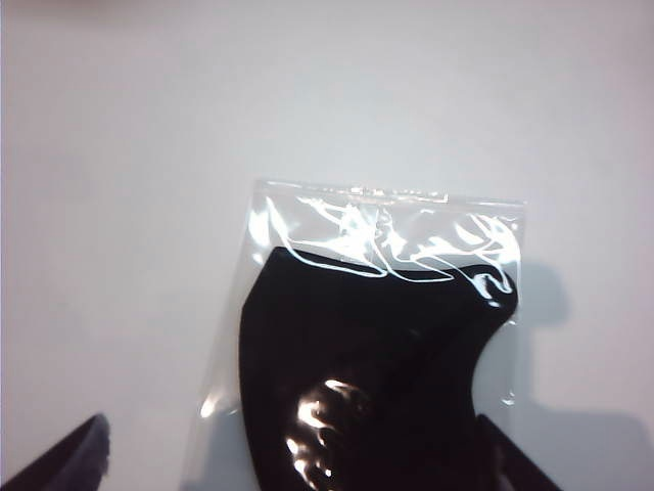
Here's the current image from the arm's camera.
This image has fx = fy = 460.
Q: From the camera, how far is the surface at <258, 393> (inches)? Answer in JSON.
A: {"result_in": 7.5}
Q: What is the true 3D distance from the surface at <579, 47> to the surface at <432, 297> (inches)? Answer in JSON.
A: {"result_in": 5.5}
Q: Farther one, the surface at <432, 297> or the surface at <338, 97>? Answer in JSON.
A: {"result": "surface at <338, 97>"}
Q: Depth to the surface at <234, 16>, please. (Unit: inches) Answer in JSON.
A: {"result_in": 10.1}
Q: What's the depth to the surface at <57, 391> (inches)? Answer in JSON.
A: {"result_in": 8.1}
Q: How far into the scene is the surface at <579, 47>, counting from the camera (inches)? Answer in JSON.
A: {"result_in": 8.6}
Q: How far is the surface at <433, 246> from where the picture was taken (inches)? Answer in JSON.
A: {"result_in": 7.9}
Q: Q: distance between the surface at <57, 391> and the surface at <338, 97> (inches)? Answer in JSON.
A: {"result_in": 7.4}
